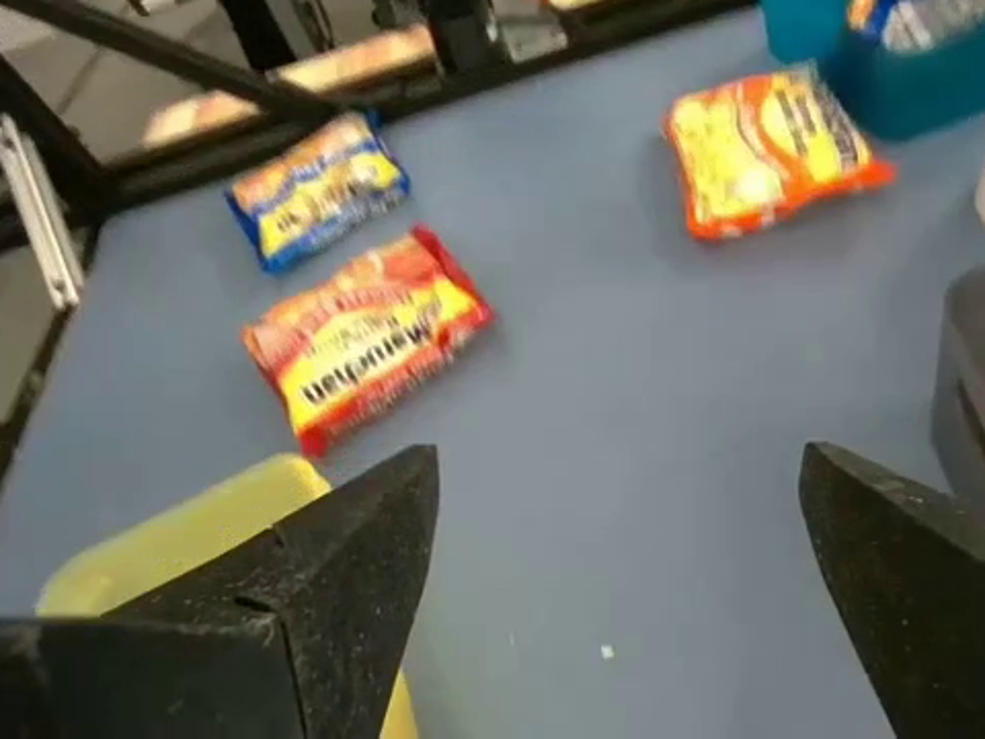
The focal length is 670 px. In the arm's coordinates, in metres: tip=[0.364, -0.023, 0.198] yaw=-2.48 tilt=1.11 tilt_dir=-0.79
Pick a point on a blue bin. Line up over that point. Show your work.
Blue bin: pixel (908, 93)
Where the gripper would land: below the picture
Error right in the picture ≈ 0.164 m
Error up in the picture ≈ 0.337 m
Picture right, in the arm's axes = (cos(yaw), sin(yaw)) = (cos(-2.48), sin(-2.48)) = (-0.789, -0.614)
Picture up, in the arm's axes = (-sin(yaw), cos(yaw)) = (0.614, -0.789)
Move = error right × picture right + error up × picture up = 0.164 × (-0.789, -0.614) + 0.337 × (0.614, -0.789) = (0.078, -0.367) m
Target = tip + move = (0.364, -0.023) + (0.078, -0.367) = (0.442, -0.390) m
Distance to move = √(0.078² + (-0.367)²) = 0.375 m
Lined up to begin with (within 0.02 m)? 0.375 ≥ 0.02, so no
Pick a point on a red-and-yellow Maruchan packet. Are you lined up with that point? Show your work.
Red-and-yellow Maruchan packet: pixel (345, 345)
Where the gripper would land: below the picture
Error right in the picture ≈ -0.176 m
Error up in the picture ≈ 0.200 m
Picture right, in the arm's axes = (cos(yaw), sin(yaw)) = (cos(-2.48), sin(-2.48)) = (-0.789, -0.614)
Picture up, in the arm's axes = (-sin(yaw), cos(yaw)) = (0.614, -0.789)
Move = error right × picture right + error up × picture up = -0.176 × (-0.789, -0.614) + 0.200 × (0.614, -0.789) = (0.262, -0.050) m
Target = tip + move = (0.364, -0.023) + (0.262, -0.050) = (0.626, -0.073) m
Distance to move = √(0.262² + (-0.050)²) = 0.267 m
Lined up (within 0.02 m)? 0.267 ≥ 0.02, so no
